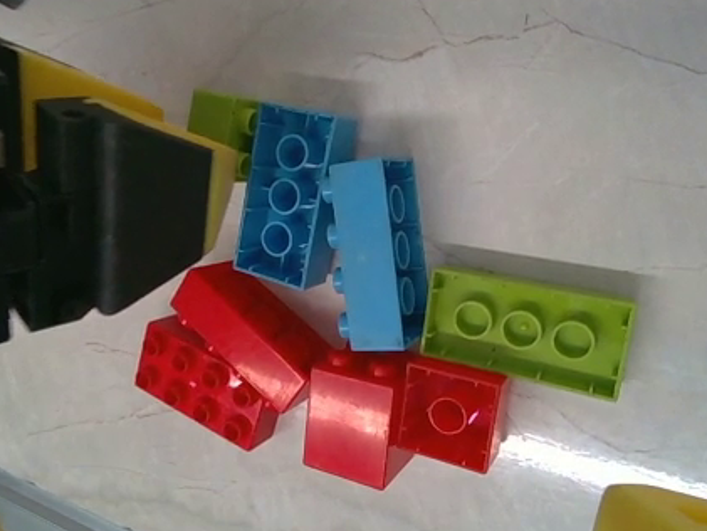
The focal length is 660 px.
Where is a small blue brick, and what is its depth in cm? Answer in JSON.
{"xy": [282, 249], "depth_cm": 24.5}
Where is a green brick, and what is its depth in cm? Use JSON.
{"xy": [555, 336], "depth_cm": 21.2}
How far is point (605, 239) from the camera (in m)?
0.210
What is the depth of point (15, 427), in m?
0.370
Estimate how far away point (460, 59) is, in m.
0.225
